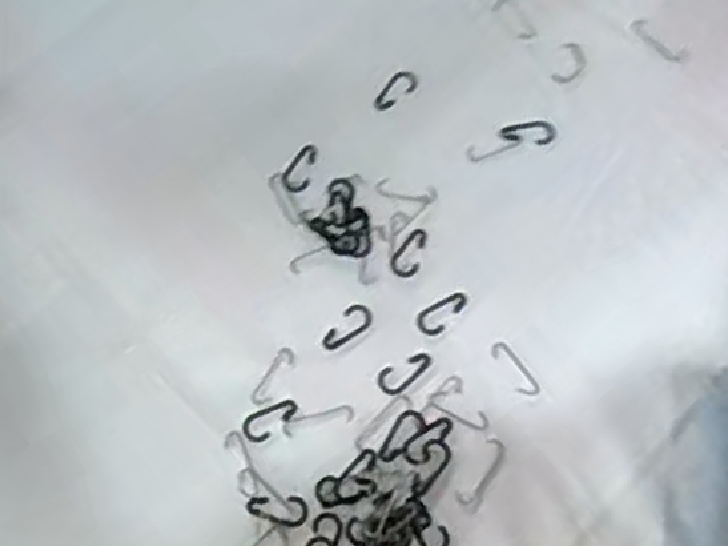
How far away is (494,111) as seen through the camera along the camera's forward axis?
2.203 feet

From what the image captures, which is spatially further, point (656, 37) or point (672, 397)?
point (656, 37)

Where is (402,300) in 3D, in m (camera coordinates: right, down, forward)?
(0.026, 0.018, 0.619)

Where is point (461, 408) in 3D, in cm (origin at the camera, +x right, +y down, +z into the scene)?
(6.1, 8.5, 59.2)

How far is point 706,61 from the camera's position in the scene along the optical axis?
2.232 ft

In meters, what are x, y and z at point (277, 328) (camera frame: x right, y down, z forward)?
(-0.056, 0.036, 0.614)

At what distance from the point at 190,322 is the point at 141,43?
0.23 metres

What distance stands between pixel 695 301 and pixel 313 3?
34.9cm

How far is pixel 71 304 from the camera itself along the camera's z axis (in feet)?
2.04

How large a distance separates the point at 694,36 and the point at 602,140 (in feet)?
0.38

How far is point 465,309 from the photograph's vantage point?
615 millimetres

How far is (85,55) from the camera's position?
702 mm

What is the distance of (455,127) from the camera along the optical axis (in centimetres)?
66.5

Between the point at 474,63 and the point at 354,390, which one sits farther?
the point at 474,63

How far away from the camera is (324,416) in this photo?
0.59 metres

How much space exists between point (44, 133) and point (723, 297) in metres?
0.49

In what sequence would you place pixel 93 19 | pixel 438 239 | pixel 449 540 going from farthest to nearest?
pixel 93 19 > pixel 438 239 > pixel 449 540

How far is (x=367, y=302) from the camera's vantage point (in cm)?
61.8

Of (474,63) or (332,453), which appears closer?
(332,453)

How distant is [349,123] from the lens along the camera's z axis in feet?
2.18

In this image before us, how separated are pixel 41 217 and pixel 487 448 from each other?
0.34m

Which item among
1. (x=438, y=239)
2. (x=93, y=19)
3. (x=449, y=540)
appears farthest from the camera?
(x=93, y=19)

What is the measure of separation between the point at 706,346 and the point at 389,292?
20.8 cm
